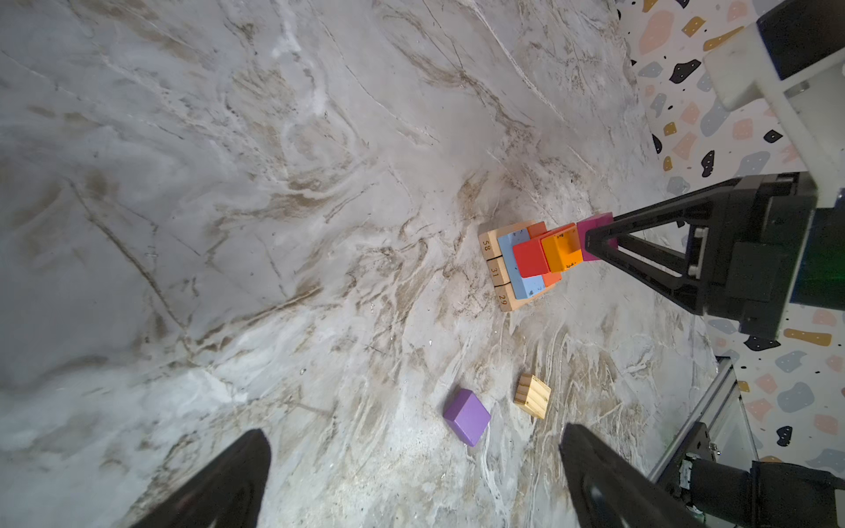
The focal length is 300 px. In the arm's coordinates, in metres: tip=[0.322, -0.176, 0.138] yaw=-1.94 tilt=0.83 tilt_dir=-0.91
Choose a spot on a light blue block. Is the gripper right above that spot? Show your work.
Light blue block: pixel (529, 287)
Spot straight below the gripper: (321, 394)
Offset right in the image ≈ 0.181 m
Offset up in the image ≈ 0.081 m
Image right, in the arm's axes = (cos(yaw), sin(yaw)) = (cos(-1.94), sin(-1.94)) = (-0.361, -0.933)
Image up, in the arm's axes = (-sin(yaw), cos(yaw)) = (0.933, -0.361)
Move = offset right × image right + offset up × image up = 0.181 × (-0.361, -0.933) + 0.081 × (0.933, -0.361) = (0.010, -0.198) m
Target = tip + move = (0.322, -0.176) + (0.010, -0.198) = (0.332, -0.374) m
Length of the move = √(0.010² + (-0.198)²) = 0.198 m
Lined up (within 0.02 m)? 0.198 ≥ 0.02, so no
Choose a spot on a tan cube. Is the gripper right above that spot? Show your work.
Tan cube: pixel (532, 391)
Spot straight below the gripper: (321, 394)
Offset right in the image ≈ 0.196 m
Offset up in the image ≈ -0.010 m
Image right, in the arm's axes = (cos(yaw), sin(yaw)) = (cos(-1.94), sin(-1.94)) = (-0.361, -0.933)
Image up, in the arm's axes = (-sin(yaw), cos(yaw)) = (0.933, -0.361)
Move = offset right × image right + offset up × image up = 0.196 × (-0.361, -0.933) + (-0.010) × (0.933, -0.361) = (-0.080, -0.179) m
Target = tip + move = (0.322, -0.176) + (-0.080, -0.179) = (0.242, -0.355) m
Length of the move = √((-0.080)² + (-0.179)²) = 0.196 m
Lined up (within 0.02 m)? 0.196 ≥ 0.02, so no
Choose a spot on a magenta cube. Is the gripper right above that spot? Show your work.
Magenta cube: pixel (603, 218)
Spot straight below the gripper: (321, 394)
Offset right in the image ≈ 0.178 m
Offset up in the image ≈ 0.118 m
Image right, in the arm's axes = (cos(yaw), sin(yaw)) = (cos(-1.94), sin(-1.94)) = (-0.361, -0.933)
Image up, in the arm's axes = (-sin(yaw), cos(yaw)) = (0.933, -0.361)
Move = offset right × image right + offset up × image up = 0.178 × (-0.361, -0.933) + 0.118 × (0.933, -0.361) = (0.046, -0.209) m
Target = tip + move = (0.322, -0.176) + (0.046, -0.209) = (0.368, -0.385) m
Length of the move = √(0.046² + (-0.209)²) = 0.214 m
Lined up (within 0.02 m)? 0.214 ≥ 0.02, so no
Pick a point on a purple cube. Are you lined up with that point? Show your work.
Purple cube: pixel (468, 416)
Spot straight below the gripper: (321, 394)
Offset right in the image ≈ 0.115 m
Offset up in the image ≈ -0.023 m
Image right, in the arm's axes = (cos(yaw), sin(yaw)) = (cos(-1.94), sin(-1.94)) = (-0.361, -0.933)
Image up, in the arm's axes = (-sin(yaw), cos(yaw)) = (0.933, -0.361)
Move = offset right × image right + offset up × image up = 0.115 × (-0.361, -0.933) + (-0.023) × (0.933, -0.361) = (-0.063, -0.099) m
Target = tip + move = (0.322, -0.176) + (-0.063, -0.099) = (0.259, -0.275) m
Length of the move = √((-0.063)² + (-0.099)²) = 0.117 m
Lined up (within 0.02 m)? 0.117 ≥ 0.02, so no
